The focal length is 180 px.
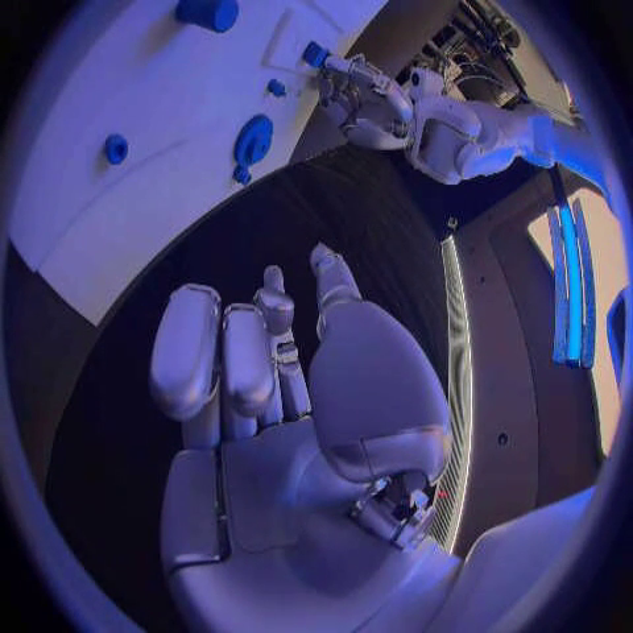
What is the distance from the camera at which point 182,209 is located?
0.152m

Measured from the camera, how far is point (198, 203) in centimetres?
17.1

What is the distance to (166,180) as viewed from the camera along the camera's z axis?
0.107 m

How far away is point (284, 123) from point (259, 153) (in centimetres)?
7.1

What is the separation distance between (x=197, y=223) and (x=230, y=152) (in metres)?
0.086

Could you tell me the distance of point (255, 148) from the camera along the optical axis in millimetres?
168

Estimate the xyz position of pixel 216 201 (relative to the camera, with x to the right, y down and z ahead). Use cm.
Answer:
(-12.9, -12.6, 20.3)

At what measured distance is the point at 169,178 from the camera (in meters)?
0.109

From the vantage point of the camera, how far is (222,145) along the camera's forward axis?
0.140m

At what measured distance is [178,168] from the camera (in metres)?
0.111

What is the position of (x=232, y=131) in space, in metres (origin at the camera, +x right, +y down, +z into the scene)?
(-0.083, -0.155, 0.136)

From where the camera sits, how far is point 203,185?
15.8 centimetres

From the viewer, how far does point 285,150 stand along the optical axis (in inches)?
10.57

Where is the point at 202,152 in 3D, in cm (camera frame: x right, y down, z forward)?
(-10.5, -12.6, 12.3)
